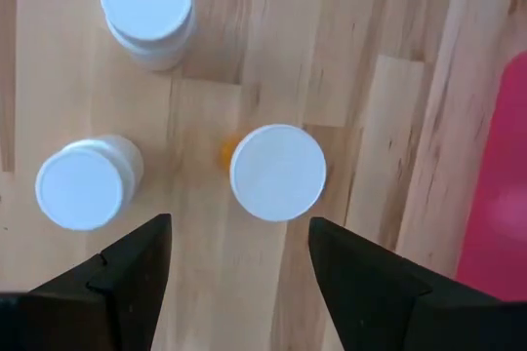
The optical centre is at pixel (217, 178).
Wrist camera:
Question: Quick one: the white bottle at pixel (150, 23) relative to the gripper fingertips, in meters, axes x right, y down, z forward?
Answer: (-0.036, -0.080, 0.013)

